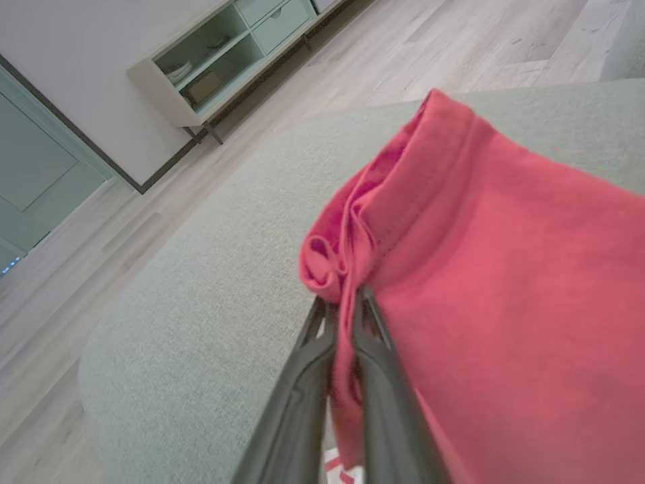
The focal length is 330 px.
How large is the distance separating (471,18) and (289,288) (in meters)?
1.700

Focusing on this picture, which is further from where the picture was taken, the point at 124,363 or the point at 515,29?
the point at 515,29

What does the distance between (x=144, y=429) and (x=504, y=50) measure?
141.6 cm

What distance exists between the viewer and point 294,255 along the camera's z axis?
0.297 m

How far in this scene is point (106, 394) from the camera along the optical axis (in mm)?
333

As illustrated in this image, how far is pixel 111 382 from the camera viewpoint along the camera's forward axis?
1.127ft

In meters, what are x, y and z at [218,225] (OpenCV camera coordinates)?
(-0.140, -0.022, 0.461)

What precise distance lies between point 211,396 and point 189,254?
244 mm

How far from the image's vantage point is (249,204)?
449 millimetres

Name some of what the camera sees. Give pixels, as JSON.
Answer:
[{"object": "garment", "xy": [514, 269]}]

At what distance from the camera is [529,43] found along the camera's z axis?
3.527ft

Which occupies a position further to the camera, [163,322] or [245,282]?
[163,322]

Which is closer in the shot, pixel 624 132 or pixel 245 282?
pixel 624 132

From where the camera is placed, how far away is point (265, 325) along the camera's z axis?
0.841 feet

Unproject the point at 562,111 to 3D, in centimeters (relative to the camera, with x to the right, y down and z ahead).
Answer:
(17.7, -9.6, 23.9)

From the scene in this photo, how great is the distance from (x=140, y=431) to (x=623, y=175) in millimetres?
387

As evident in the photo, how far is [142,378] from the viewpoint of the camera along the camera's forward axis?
31.5cm

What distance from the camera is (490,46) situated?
1200 mm
